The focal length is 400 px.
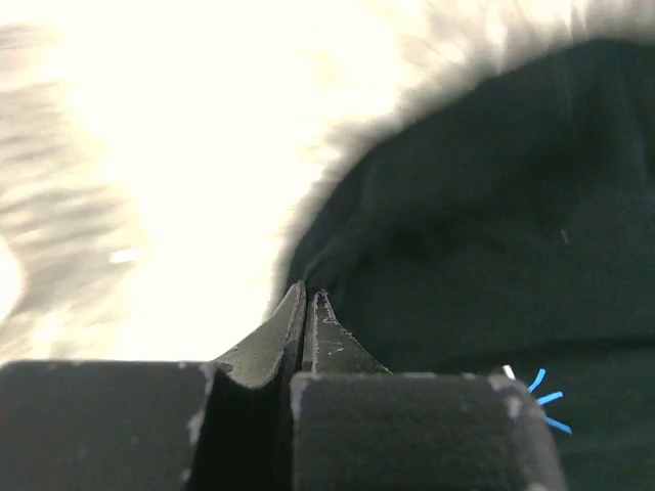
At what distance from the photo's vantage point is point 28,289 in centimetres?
20.9

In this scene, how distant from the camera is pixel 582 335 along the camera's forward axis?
0.730 ft

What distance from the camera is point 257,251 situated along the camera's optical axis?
0.698ft

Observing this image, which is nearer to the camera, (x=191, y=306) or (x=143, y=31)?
(x=143, y=31)

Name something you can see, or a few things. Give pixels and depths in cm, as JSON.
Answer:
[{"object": "starburst", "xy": [550, 398], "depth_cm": 22.5}, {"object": "dark fabric", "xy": [491, 225], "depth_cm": 21.5}]

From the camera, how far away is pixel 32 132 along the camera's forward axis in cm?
19.4

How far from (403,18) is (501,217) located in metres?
0.113

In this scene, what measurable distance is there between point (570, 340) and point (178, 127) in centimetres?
24.0

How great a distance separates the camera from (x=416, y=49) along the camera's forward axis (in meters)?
0.197

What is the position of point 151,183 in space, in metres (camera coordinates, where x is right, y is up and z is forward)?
(-0.088, 0.033, 0.202)

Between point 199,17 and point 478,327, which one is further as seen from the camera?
point 478,327

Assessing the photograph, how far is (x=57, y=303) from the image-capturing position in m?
0.212

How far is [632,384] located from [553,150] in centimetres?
14.0

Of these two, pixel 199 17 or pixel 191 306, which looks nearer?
pixel 199 17

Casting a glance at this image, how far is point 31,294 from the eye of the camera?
210 millimetres

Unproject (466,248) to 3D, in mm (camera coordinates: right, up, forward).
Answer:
(76, 0, 217)

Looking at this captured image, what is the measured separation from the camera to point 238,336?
22.2 cm

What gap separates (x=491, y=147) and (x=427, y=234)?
2.17 inches
